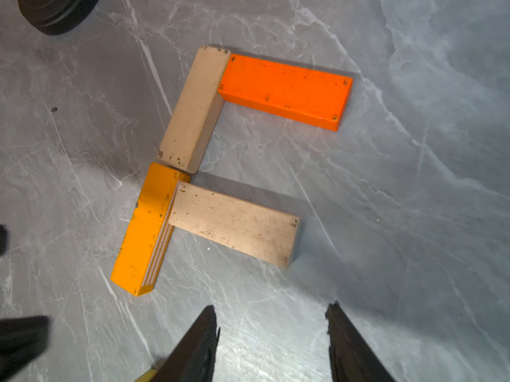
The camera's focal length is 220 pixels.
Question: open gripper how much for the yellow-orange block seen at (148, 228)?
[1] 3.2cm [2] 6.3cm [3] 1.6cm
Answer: [1]

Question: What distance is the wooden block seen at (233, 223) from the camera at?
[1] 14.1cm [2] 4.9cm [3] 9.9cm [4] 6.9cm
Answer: [1]

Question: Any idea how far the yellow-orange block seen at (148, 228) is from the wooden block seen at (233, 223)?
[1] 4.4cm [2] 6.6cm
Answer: [2]

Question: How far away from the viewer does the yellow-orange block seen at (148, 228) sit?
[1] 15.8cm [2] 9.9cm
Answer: [1]

